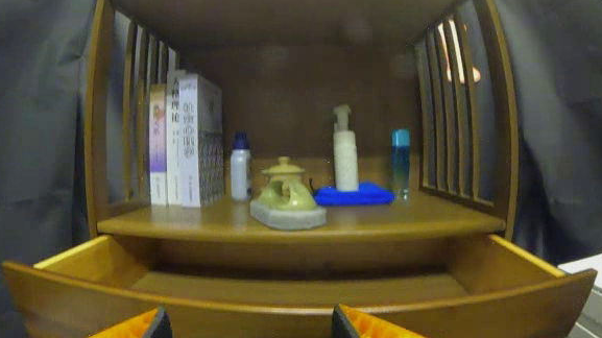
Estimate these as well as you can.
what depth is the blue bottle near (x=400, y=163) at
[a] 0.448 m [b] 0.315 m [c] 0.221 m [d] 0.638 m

d

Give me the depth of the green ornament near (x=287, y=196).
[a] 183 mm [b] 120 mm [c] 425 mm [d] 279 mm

c

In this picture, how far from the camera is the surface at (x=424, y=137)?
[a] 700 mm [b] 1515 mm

a

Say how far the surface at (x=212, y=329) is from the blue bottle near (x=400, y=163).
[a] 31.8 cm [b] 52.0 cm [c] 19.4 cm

b

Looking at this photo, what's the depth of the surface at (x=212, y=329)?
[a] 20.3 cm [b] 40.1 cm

a

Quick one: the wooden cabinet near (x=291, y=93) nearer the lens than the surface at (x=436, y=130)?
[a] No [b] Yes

a

